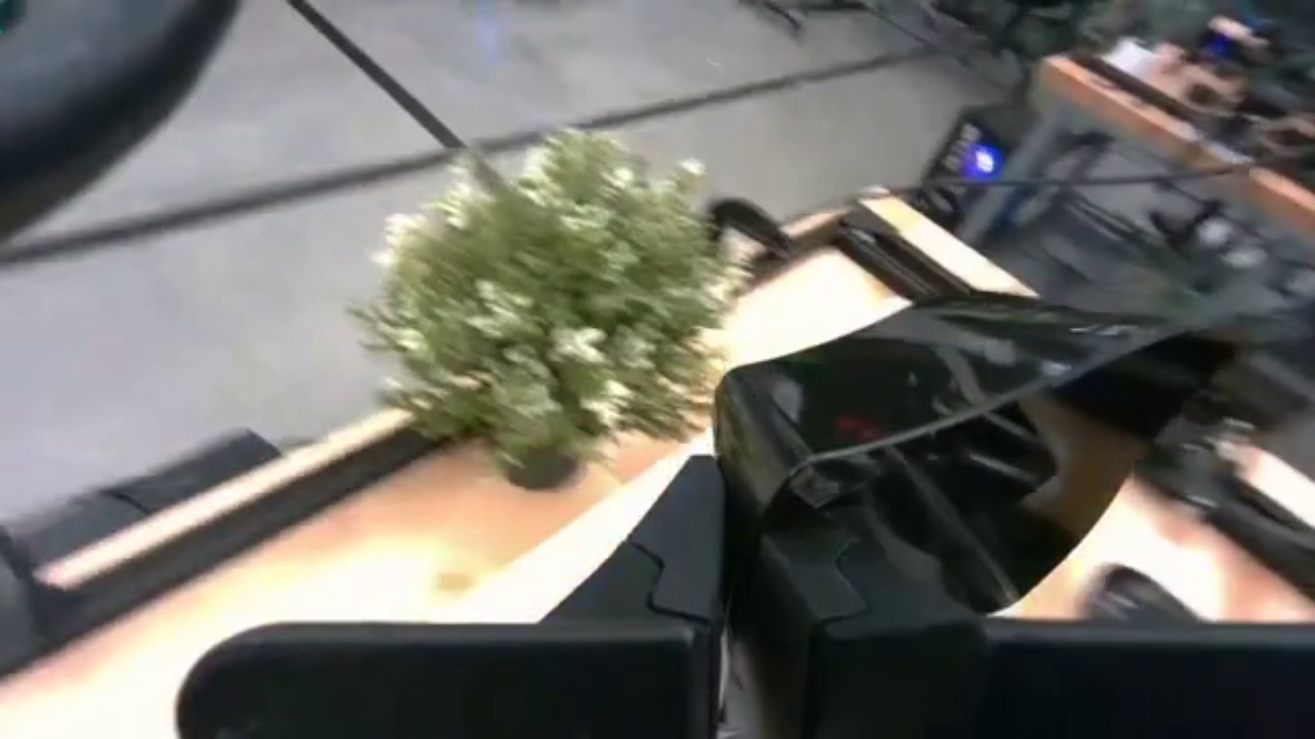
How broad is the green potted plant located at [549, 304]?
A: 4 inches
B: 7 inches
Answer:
B
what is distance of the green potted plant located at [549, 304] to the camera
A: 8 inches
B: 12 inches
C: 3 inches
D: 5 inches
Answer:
B
